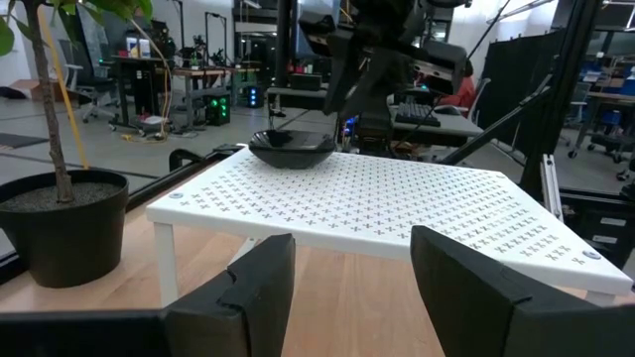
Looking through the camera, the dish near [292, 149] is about 33.4 cm away.
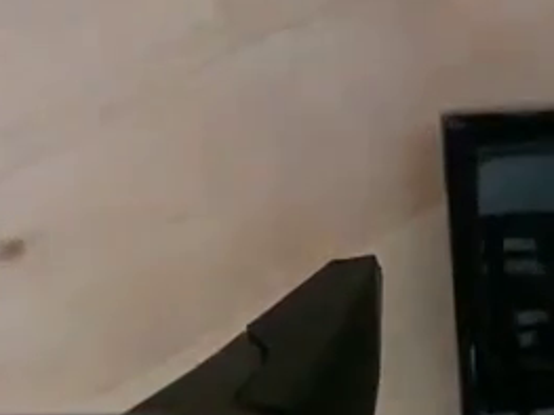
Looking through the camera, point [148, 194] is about 14.3 cm away.
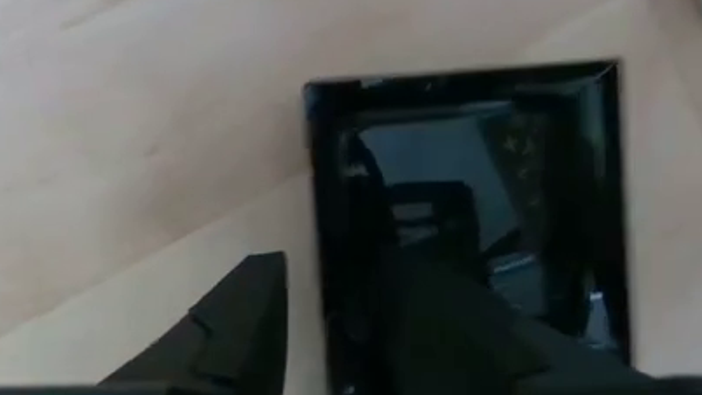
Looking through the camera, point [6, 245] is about 10.4 cm away.
